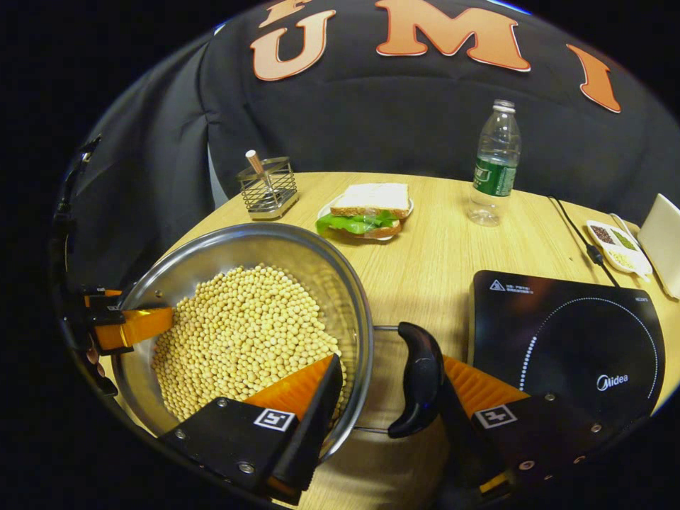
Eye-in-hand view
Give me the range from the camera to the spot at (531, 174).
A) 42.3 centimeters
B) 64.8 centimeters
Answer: A
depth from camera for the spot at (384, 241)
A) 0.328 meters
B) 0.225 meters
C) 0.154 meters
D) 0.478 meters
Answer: A
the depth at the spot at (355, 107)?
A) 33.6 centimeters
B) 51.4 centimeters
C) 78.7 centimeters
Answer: B
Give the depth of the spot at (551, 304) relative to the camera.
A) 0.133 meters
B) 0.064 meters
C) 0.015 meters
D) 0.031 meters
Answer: A
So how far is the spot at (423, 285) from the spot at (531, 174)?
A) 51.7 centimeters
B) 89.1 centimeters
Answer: A
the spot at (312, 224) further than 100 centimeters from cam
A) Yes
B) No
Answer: B
